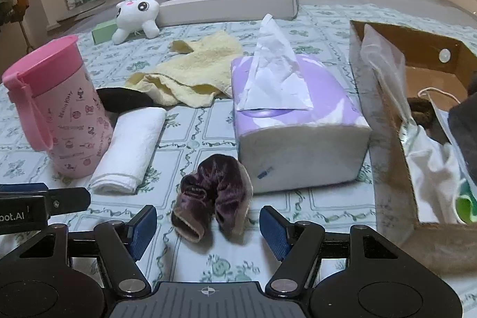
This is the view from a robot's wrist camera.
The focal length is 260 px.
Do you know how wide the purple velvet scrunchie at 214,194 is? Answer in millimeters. 51 mm
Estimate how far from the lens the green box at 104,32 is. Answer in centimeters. 63.4 cm
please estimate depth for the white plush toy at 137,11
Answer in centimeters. 55.0 cm
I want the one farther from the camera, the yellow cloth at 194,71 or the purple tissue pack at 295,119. the yellow cloth
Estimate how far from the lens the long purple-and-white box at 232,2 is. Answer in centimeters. 53.6 cm
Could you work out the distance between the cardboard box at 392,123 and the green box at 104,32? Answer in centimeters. 71.0 cm
